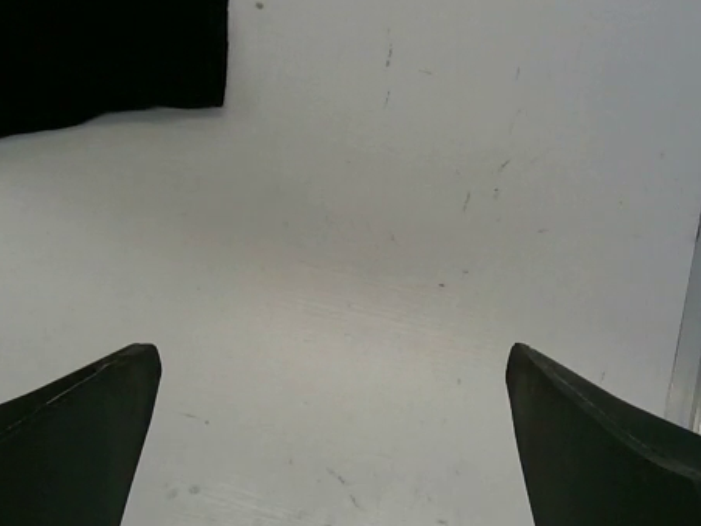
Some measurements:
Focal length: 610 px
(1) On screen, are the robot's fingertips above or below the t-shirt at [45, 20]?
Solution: The robot's fingertips appear below the t-shirt at [45, 20] in the shot.
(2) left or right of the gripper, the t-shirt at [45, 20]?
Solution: In this image, the t-shirt at [45, 20] sits on the gripper's left.
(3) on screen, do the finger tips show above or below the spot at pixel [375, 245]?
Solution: The finger tips appear below the spot at pixel [375, 245] in the picture.
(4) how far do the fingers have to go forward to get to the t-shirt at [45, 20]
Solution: Along the gripper's pointing direction, the t-shirt at [45, 20] lies ahead of the fingertips by 36 cm.
